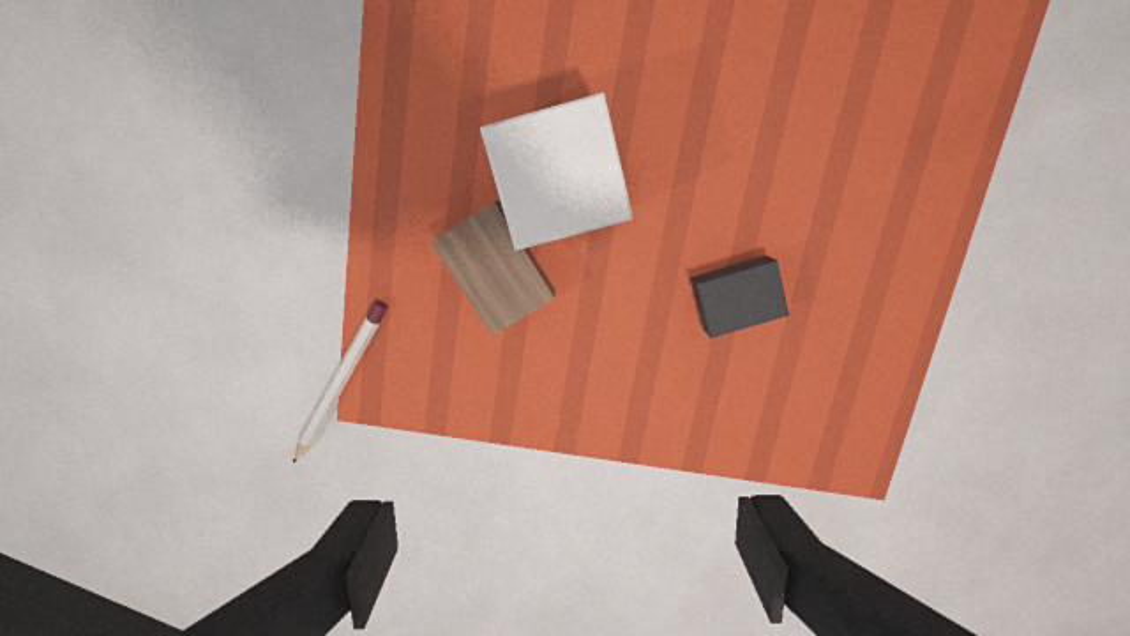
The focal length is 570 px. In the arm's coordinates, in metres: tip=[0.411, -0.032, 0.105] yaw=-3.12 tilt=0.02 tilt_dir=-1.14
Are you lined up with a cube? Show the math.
Cube: pixel (558, 172)
Going straight down, the gripper lands at: (567, 319)
Gap right in the picture: about -0.002 m
Gap up in the picture: about 0.080 m
Picture right, in the arm's axes = (cos(yaw), sin(yaw)) = (cos(-3.12), sin(-3.12)) = (-1.000, -0.022)
Picture up, in the arm's axes = (-sin(yaw), cos(yaw)) = (0.022, -1.000)
Move = gap right * picture right + gap up * picture up = -0.002 * (-1.000, -0.022) + 0.080 * (0.022, -1.000) = (0.004, -0.080) m
Target = tip + move = (0.411, -0.032) + (0.004, -0.080) = (0.415, -0.112) m
Length of the move = sqrt(0.004^2 + (-0.080)^2) = 0.080 m
Lined up (within 0.02 m)? 0.080 >= 0.02, so no
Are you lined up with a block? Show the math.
Block: pixel (493, 269)
Going straight down, the gripper lands at: (567, 319)
Gap right in the picture: about -0.037 m
Gap up in the picture: about 0.033 m
Picture right, in the arm's axes = (cos(yaw), sin(yaw)) = (cos(-3.12), sin(-3.12)) = (-1.000, -0.022)
Picture up, in the arm's axes = (-sin(yaw), cos(yaw)) = (0.022, -1.000)
Move = gap right * picture right + gap up * picture up = -0.037 * (-1.000, -0.022) + 0.033 * (0.022, -1.000) = (0.038, -0.032) m
Target = tip + move = (0.411, -0.032) + (0.038, -0.032) = (0.449, -0.064) m
Length of the move = sqrt(0.038^2 + (-0.032)^2) = 0.050 m
Lined up (within 0.02 m)? 0.050 >= 0.02, so no
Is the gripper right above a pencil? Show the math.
Pencil: pixel (341, 377)
Going straight down, the gripper lands at: (567, 319)
Gap right in the picture: about -0.128 m
Gap up in the picture: about -0.030 m
Picture right, in the arm's axes = (cos(yaw), sin(yaw)) = (cos(-3.12), sin(-3.12)) = (-1.000, -0.022)
Picture up, in the arm's axes = (-sin(yaw), cos(yaw)) = (0.022, -1.000)
Move = gap right * picture right + gap up * picture up = -0.128 * (-1.000, -0.022) + (-0.030) * (0.022, -1.000) = (0.127, 0.033) m
Target = tip + move = (0.411, -0.032) + (0.127, 0.033) = (0.538, 0.001) m
Length of the move = sqrt(0.127^2 + 0.033^2) = 0.131 m
Lined up (within 0.02 m)? 0.131 >= 0.02, so no
